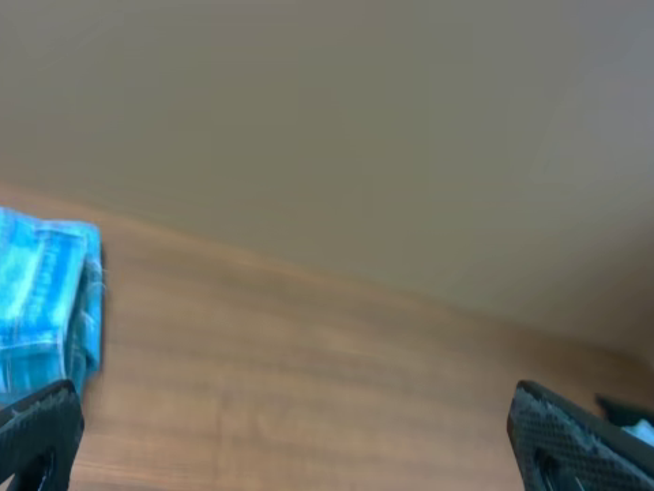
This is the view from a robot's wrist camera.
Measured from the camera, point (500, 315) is 83.7 centimetres away.
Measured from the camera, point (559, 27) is 56.6 centimetres away.
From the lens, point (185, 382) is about 42.8 centimetres away.
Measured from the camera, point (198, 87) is 53.7 centimetres away.
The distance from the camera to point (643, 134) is 66.9 centimetres.
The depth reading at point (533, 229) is 73.7 centimetres.
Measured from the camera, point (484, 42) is 56.2 centimetres away.
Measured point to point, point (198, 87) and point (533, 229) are 55.9 centimetres apart.
